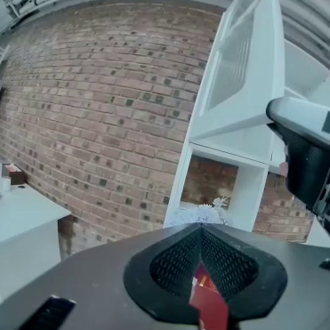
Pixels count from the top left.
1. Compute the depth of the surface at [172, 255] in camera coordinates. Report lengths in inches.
Estimated at 2.9 in.
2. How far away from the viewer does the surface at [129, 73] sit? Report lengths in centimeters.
Looks like 71.9 cm.
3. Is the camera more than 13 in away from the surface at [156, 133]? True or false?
True.
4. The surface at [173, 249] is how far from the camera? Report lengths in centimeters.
7.6 cm.
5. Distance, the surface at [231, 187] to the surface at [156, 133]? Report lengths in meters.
Somewhere around 0.492 m.
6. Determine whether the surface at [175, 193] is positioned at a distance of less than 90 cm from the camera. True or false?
True.
